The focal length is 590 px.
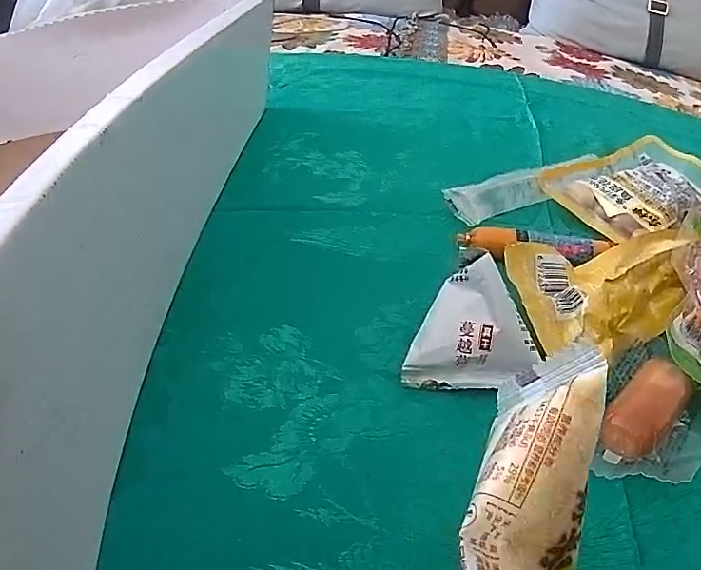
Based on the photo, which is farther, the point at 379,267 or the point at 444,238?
the point at 444,238

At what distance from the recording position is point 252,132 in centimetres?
43.2

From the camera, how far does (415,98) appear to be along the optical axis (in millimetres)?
511

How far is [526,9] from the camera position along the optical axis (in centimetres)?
132.2

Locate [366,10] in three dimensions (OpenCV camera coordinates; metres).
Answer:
(-0.006, -0.632, 1.247)

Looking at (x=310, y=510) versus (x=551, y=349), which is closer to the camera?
(x=310, y=510)

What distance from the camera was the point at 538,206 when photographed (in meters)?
0.349

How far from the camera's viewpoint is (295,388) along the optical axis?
219 mm

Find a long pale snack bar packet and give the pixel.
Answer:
(535, 529)

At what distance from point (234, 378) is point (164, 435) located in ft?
0.120

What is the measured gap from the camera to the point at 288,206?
0.336 metres

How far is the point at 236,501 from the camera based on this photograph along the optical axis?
7.01 inches

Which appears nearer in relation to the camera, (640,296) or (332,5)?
(640,296)

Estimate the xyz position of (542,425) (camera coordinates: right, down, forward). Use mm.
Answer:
(37, 27, 105)

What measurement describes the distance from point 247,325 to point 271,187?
5.14 inches

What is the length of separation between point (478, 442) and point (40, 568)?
150mm

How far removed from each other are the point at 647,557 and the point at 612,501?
0.024 m

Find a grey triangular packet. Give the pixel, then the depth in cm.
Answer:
[466,348], 21.1 cm

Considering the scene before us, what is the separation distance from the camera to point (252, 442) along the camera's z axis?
0.199 m
